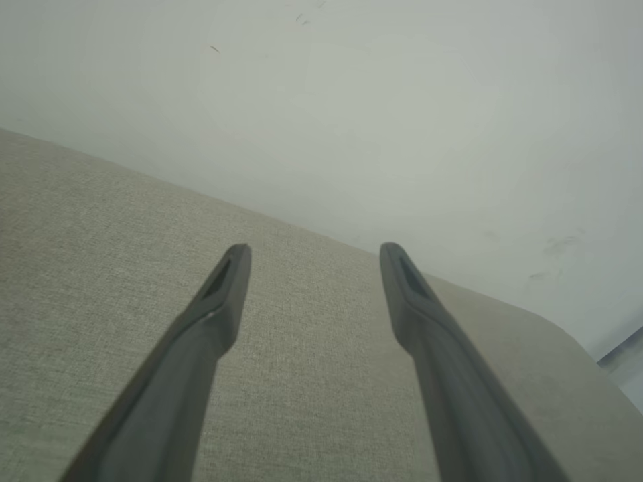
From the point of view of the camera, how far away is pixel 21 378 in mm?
181

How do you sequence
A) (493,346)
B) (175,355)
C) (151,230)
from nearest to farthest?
(175,355) → (151,230) → (493,346)

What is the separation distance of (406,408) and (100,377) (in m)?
0.232

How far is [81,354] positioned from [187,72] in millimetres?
450

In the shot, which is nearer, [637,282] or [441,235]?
[441,235]

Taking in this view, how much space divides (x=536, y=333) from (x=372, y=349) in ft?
1.277

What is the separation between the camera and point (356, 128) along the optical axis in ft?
1.866

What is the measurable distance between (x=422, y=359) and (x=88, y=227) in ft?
1.055

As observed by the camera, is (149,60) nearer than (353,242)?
Yes

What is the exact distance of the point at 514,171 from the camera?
2.112ft

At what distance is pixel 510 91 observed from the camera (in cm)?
56.0

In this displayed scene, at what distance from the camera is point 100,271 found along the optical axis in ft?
0.851

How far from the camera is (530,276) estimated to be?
0.802 metres

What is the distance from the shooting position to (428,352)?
0.230ft

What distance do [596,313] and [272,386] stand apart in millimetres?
1059

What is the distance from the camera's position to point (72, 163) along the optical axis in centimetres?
37.5

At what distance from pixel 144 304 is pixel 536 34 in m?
0.683

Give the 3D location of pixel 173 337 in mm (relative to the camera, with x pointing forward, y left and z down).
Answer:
(72, 32, 21)

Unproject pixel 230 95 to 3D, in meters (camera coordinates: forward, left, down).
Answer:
(0.523, 0.149, -0.237)

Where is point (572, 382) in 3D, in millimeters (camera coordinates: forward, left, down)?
(460, -362, 205)

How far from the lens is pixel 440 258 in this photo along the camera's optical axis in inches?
29.22

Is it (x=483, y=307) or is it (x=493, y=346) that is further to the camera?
(x=483, y=307)

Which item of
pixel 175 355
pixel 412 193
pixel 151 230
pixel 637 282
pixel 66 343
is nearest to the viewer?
pixel 175 355
